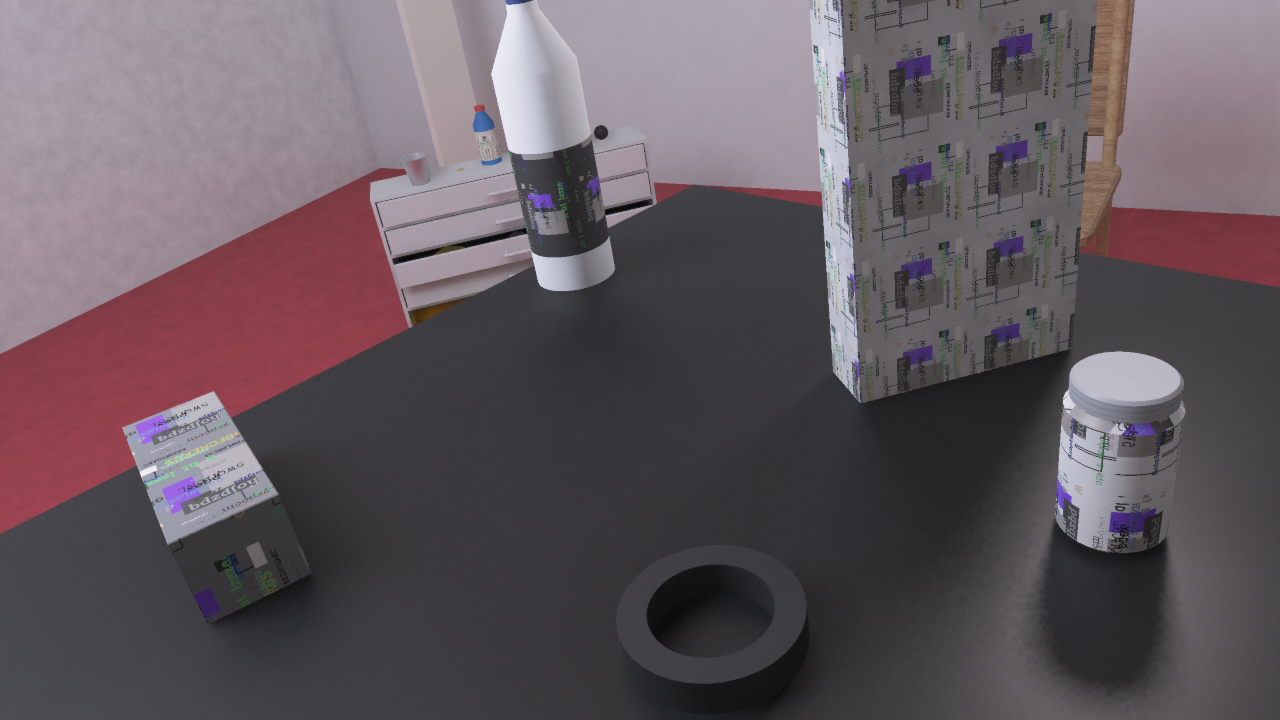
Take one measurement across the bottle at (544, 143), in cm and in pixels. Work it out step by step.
Physical span ~ 8.4 cm
Endpoints: (509, 150), (590, 136)
Span in the image = sqrt((590 - 509)**2 + (150 - 136)**2) = 82 px
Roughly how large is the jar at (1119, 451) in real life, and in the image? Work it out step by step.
Physical span ~ 12.1 cm
Endpoints: (1110, 552), (1129, 352)
Span in the image = sqrt((1129 - 1110)**2 + (552 - 352)**2) = 201 px
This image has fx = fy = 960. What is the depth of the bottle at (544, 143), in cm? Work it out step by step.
Depth = focal length * physical span / span in the image = 960 * 8.4 / 82 = 98.3 cm
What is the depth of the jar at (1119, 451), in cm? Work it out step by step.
Depth = focal length * physical span / span in the image = 960 * 12.1 / 201 = 57.8 cm
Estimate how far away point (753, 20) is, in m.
3.289
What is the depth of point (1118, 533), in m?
0.573
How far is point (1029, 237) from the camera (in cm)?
73.6
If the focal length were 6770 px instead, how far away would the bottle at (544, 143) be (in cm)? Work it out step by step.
Depth = focal length * physical span / span in the image = 6770 * 8.4 / 82 = 693.5 cm
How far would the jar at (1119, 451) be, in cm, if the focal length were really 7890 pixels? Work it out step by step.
Depth = focal length * physical span / span in the image = 7890 * 12.1 / 201 = 475.0 cm
